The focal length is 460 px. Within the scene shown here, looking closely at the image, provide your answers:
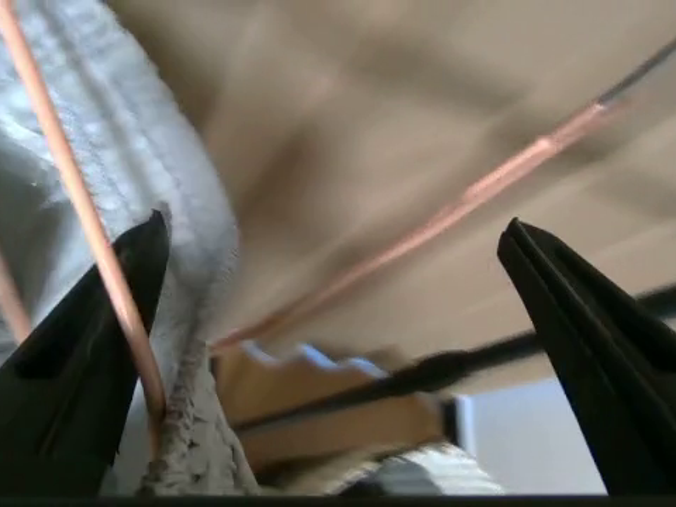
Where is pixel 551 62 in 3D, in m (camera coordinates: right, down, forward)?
(0.199, -0.179, 0.443)

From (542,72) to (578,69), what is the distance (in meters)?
0.032

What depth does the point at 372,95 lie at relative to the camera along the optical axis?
471 millimetres

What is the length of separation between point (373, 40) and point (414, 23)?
37mm

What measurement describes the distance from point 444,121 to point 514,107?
7.2 cm

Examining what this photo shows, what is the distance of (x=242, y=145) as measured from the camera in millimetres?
539

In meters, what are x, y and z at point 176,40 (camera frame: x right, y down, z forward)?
(-0.143, -0.190, 0.398)

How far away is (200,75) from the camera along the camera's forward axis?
0.437 metres

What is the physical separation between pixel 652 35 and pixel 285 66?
32.4 centimetres

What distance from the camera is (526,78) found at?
1.506 feet

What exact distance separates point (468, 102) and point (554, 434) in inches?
34.05

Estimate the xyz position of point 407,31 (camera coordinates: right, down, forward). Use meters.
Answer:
(0.061, -0.193, 0.404)

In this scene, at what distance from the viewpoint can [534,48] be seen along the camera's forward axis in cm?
43.0

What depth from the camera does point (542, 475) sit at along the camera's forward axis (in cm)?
105.4

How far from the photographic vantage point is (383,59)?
430 millimetres

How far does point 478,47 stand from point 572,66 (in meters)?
0.098

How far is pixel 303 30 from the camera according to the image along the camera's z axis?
1.305ft

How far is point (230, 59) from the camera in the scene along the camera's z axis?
0.422m
